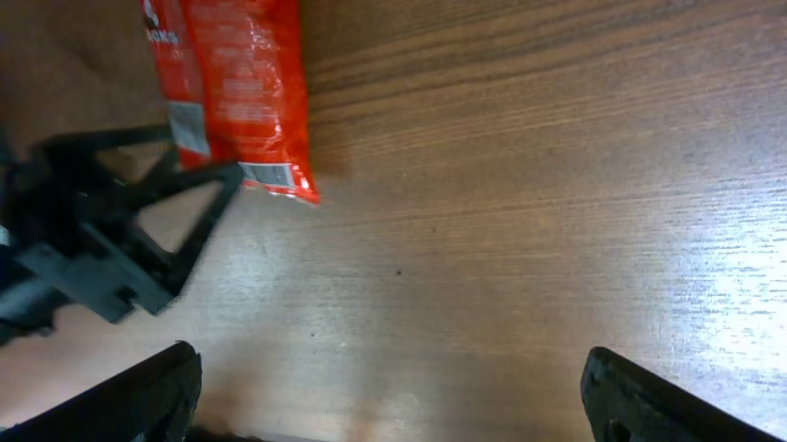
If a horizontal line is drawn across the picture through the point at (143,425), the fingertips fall above it.
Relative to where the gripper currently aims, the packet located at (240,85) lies 84 millimetres to the left and 48 millimetres up.
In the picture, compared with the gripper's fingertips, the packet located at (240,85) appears higher.
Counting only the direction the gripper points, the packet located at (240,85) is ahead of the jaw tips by 160 millimetres.
